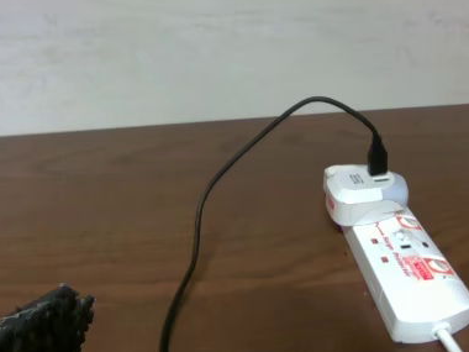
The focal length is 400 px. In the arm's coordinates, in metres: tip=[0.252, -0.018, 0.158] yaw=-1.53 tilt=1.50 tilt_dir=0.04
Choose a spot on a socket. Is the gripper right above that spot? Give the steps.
Socket: at (404, 262)
Going straight down, the gripper lands: below the picture
Gap right in the picture: about 0.098 m
Gap up in the picture: about 0.171 m
Picture right, in the arm's axes = (cos(yaw), sin(yaw)) = (cos(-1.53), sin(-1.53)) = (0.041, -0.999)
Picture up, in the arm's axes = (-sin(yaw), cos(yaw)) = (0.999, 0.041)
Move = gap right * picture right + gap up * picture up = 0.098 * (0.041, -0.999) + 0.171 * (0.999, 0.041) = (0.175, -0.091) m
Target = tip + move = (0.252, -0.018) + (0.175, -0.091) = (0.427, -0.109) m
Distance to move = sqrt(0.175^2 + (-0.091)^2) = 0.197 m
Lined up (within 0.02 m)? 0.197 >= 0.02, so no
